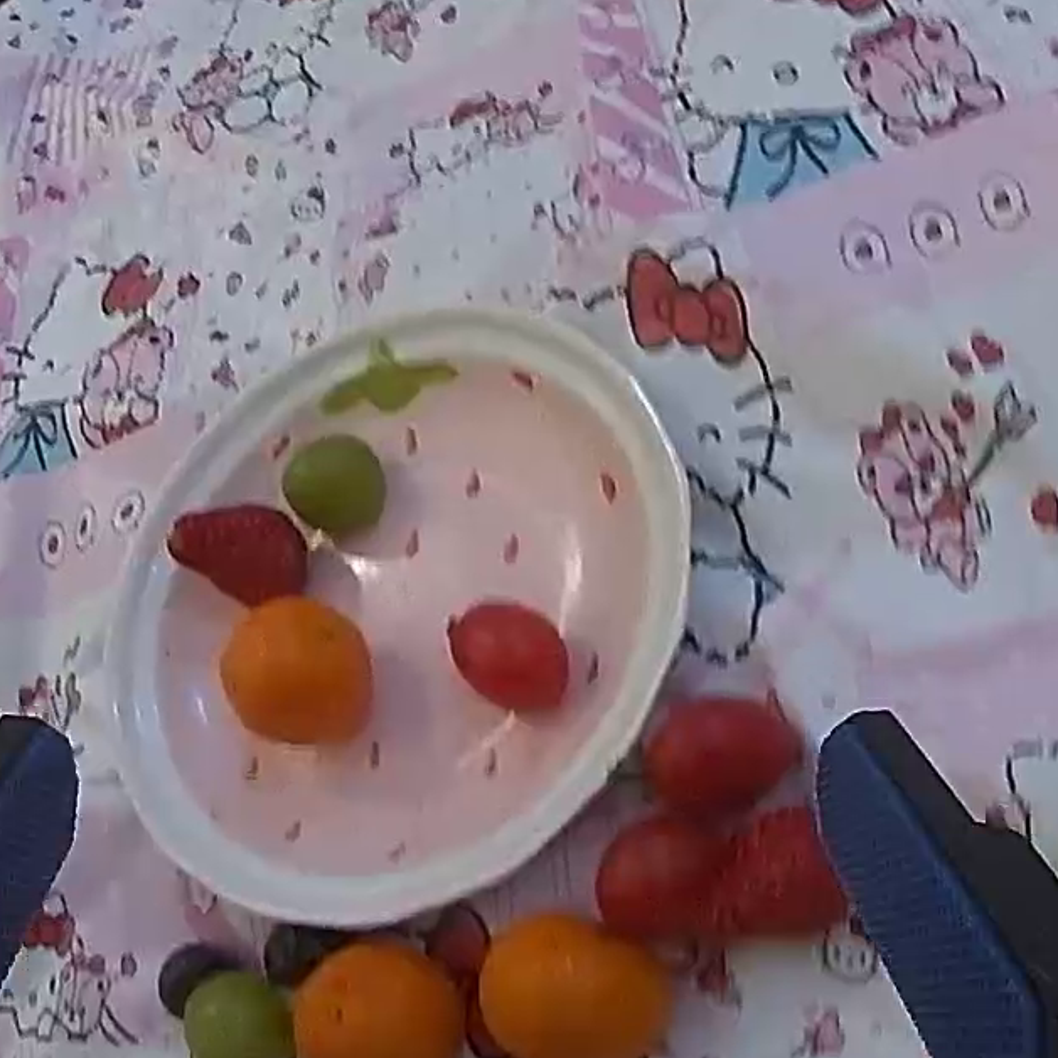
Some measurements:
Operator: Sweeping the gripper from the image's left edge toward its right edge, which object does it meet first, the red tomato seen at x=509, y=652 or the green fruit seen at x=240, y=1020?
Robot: the green fruit
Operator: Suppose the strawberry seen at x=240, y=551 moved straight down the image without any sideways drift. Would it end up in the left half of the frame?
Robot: yes
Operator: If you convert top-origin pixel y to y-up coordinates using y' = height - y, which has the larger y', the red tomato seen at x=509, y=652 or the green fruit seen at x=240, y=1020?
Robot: the red tomato
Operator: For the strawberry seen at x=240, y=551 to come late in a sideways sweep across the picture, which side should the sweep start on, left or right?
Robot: right
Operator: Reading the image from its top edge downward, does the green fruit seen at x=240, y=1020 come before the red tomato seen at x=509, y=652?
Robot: no
